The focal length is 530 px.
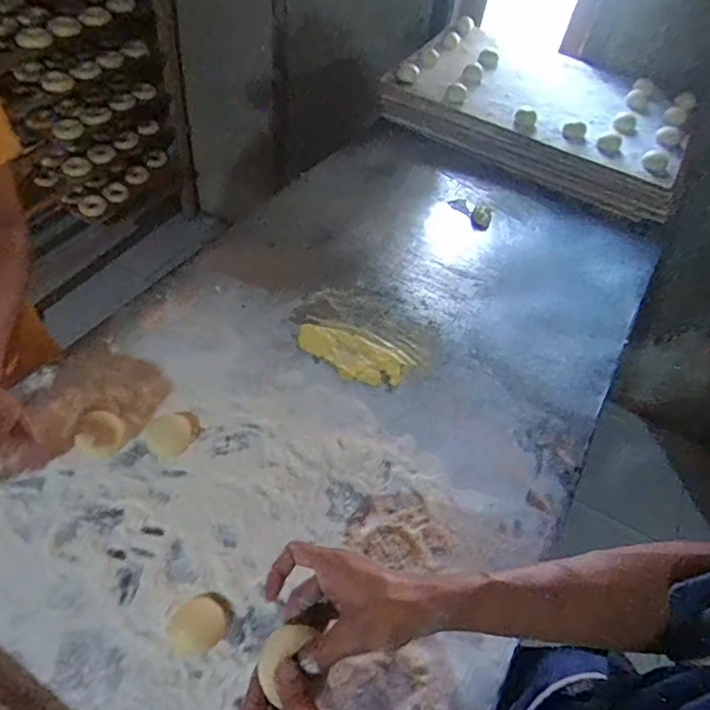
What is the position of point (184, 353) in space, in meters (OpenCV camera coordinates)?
(-0.222, -0.002, 0.690)

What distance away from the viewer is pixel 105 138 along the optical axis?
176.0 centimetres

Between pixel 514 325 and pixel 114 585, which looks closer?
pixel 114 585

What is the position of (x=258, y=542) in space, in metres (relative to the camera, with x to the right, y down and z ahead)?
(-0.101, 0.197, 0.556)

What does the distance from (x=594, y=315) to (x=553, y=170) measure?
34.8 centimetres

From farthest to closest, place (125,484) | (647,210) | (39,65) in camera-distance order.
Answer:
(39,65) → (647,210) → (125,484)

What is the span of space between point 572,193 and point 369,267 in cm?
47.6

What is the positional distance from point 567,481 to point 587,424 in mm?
93

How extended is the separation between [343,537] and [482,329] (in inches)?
14.42

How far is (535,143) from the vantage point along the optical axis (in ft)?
3.40

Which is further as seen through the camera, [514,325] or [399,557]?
[514,325]

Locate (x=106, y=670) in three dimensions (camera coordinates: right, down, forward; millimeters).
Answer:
(-222, 281, 472)

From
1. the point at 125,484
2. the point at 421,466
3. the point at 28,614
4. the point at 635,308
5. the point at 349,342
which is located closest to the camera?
the point at 28,614

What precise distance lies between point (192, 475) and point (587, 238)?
794 millimetres

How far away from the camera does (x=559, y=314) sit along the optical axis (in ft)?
2.69

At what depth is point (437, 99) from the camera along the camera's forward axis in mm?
1084

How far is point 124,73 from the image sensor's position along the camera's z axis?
172.3cm

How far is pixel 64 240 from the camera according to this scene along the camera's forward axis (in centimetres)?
181.7

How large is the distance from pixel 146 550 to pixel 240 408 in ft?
0.62

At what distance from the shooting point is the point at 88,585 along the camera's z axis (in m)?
0.52

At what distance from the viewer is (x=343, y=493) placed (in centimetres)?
59.9

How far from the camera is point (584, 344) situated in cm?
78.6
